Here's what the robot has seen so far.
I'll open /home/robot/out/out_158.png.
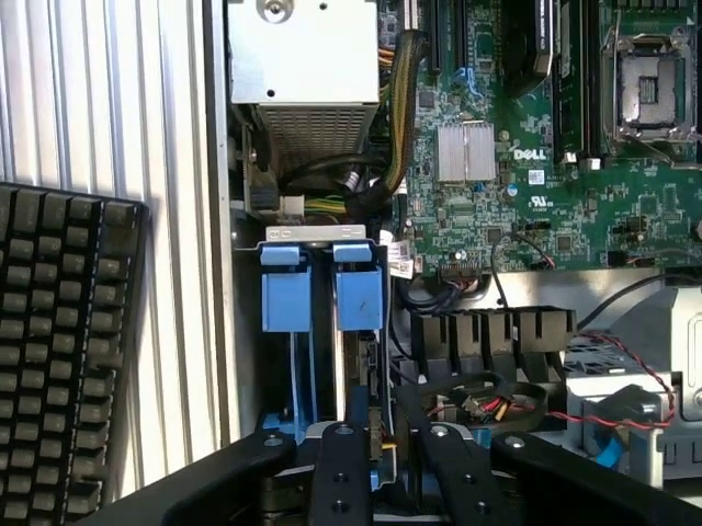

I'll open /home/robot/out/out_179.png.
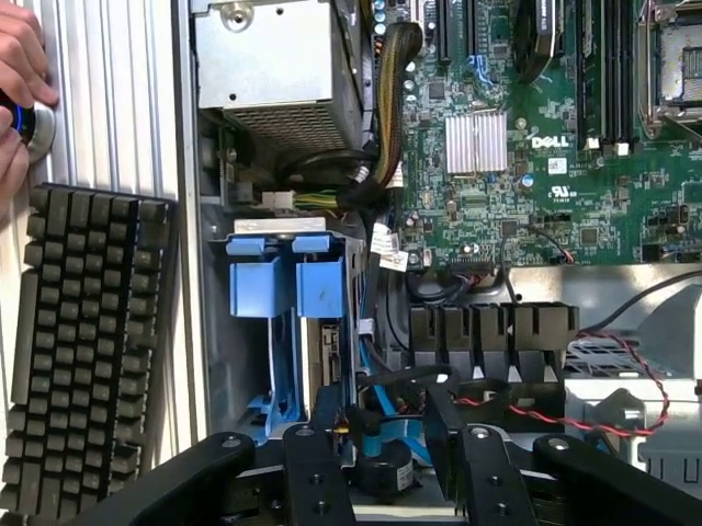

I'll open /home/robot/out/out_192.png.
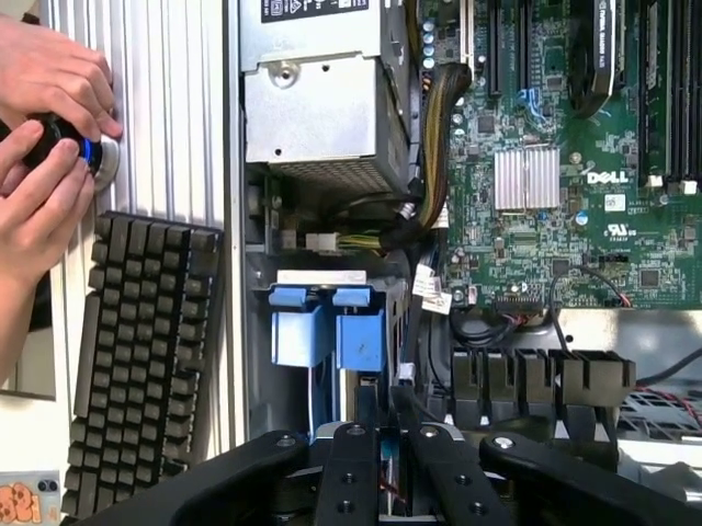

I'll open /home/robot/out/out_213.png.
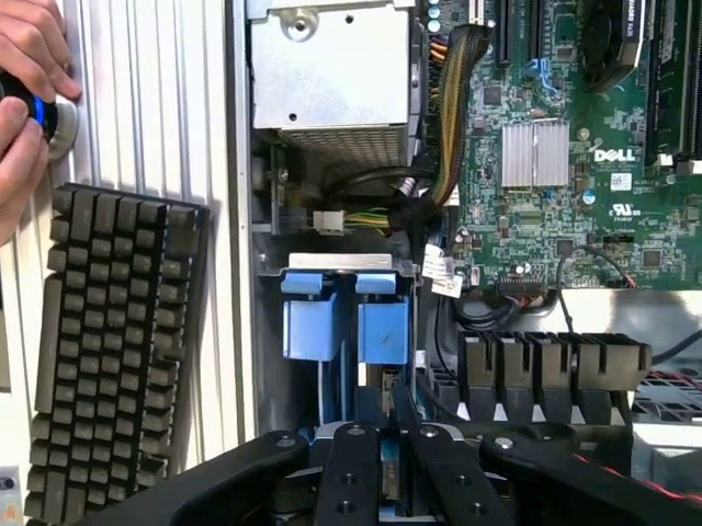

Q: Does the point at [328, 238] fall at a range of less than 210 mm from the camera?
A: No
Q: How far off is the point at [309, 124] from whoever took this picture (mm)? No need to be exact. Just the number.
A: 173
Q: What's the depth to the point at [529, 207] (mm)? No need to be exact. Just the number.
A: 305
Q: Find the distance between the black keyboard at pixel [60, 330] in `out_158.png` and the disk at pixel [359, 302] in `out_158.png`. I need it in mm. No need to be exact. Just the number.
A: 246
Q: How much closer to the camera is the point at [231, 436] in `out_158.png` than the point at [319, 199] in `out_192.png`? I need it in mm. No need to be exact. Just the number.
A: 98
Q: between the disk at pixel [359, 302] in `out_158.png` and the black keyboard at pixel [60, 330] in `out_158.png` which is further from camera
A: black keyboard
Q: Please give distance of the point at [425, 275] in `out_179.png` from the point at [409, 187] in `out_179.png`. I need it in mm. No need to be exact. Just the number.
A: 70
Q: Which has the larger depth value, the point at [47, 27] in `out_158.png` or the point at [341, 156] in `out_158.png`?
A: point at [47, 27] in `out_158.png`
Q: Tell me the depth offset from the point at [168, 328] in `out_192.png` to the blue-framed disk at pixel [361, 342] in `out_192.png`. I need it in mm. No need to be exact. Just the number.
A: -163
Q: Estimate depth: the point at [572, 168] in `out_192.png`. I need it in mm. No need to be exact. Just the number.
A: 309
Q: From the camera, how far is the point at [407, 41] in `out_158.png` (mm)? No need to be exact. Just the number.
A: 251
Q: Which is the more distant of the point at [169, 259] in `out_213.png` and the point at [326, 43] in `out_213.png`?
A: point at [169, 259] in `out_213.png`
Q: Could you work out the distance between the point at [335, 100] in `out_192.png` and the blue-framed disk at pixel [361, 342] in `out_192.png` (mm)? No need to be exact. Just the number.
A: 113
